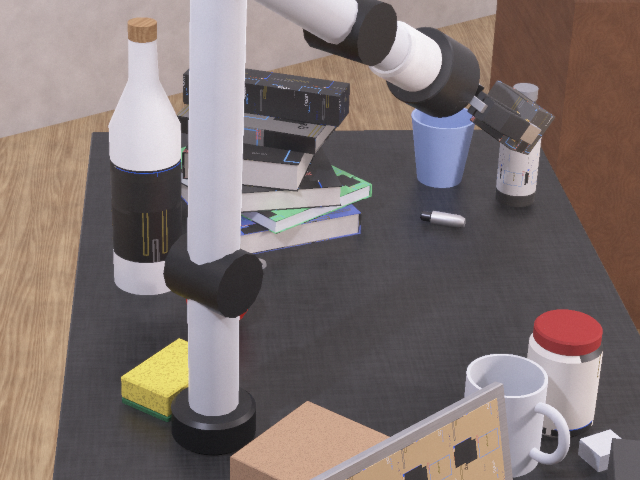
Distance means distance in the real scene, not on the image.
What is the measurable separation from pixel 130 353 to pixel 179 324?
2.97 inches

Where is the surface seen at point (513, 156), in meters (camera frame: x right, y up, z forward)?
(0.237, 0.102, 1.856)

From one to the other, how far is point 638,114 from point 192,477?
1.75 metres

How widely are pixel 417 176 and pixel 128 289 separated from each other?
45.8cm

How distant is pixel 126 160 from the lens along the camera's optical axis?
1.59 meters

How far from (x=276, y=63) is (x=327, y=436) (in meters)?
3.18

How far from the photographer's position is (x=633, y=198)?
298.7cm

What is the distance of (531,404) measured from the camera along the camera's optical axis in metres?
1.36

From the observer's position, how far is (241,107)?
1.28m

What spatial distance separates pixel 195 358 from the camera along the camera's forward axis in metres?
1.38

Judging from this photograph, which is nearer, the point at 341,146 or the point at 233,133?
the point at 233,133

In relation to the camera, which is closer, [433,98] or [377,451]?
[377,451]

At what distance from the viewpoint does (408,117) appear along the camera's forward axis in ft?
13.41

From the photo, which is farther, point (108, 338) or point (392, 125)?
point (392, 125)

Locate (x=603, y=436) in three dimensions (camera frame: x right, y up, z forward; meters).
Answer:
(0.265, -0.184, 1.421)

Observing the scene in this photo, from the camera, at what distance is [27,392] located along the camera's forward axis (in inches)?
112.55

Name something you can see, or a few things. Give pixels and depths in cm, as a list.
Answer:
- plug (443, 219): 182.4 cm
- bottle (144, 169): 159.3 cm

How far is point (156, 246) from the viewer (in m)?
1.64
